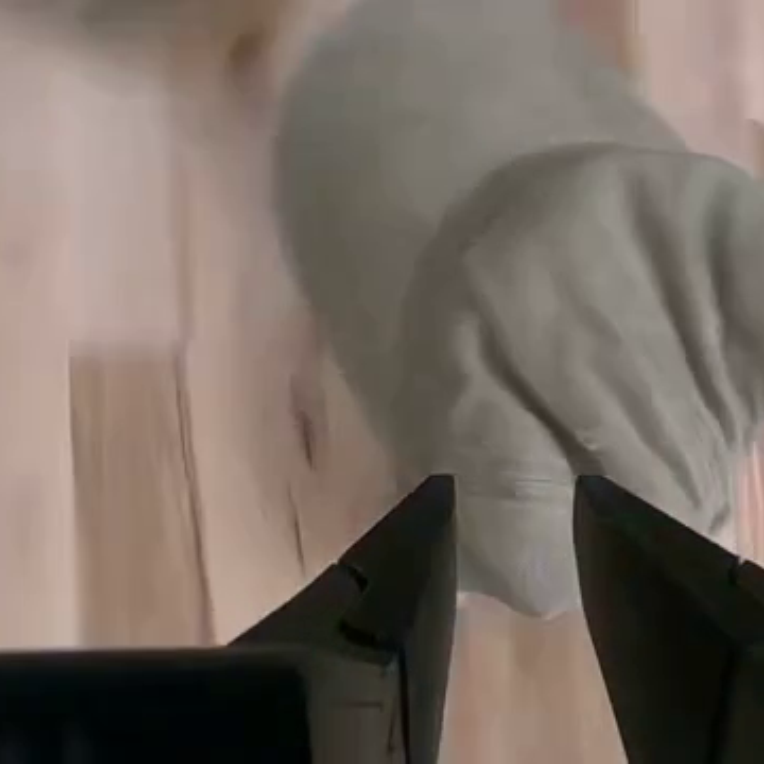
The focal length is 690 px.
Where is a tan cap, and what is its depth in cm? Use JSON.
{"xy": [586, 338], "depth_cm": 20.6}
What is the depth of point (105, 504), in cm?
23.4
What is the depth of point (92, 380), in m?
0.238
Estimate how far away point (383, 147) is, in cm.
24.9
